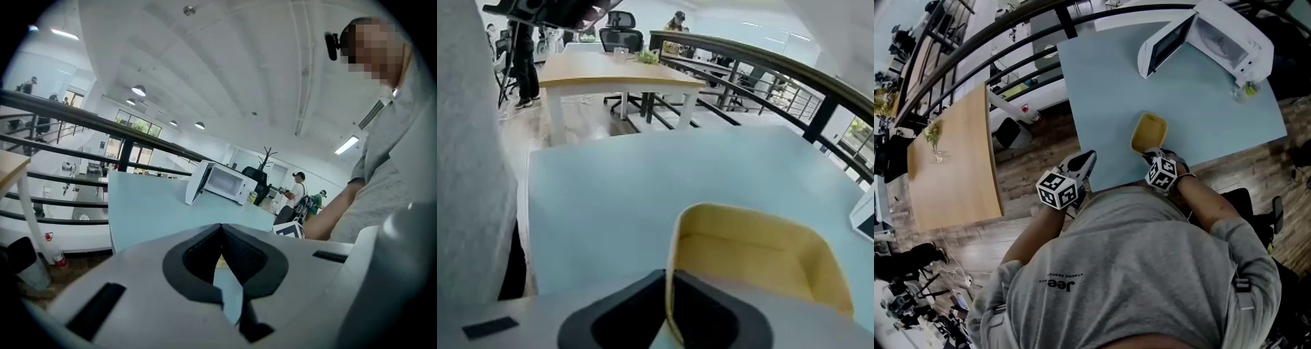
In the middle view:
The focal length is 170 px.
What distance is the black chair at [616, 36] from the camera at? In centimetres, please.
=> Approx. 138 centimetres
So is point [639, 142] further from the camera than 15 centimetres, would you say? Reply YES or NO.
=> YES
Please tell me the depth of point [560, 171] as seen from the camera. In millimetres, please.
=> Approx. 217 millimetres
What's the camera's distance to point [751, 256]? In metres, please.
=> Approx. 0.14 metres
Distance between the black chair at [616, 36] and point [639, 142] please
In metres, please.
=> Approx. 1.72 metres
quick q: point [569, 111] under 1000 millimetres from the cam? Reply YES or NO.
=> NO
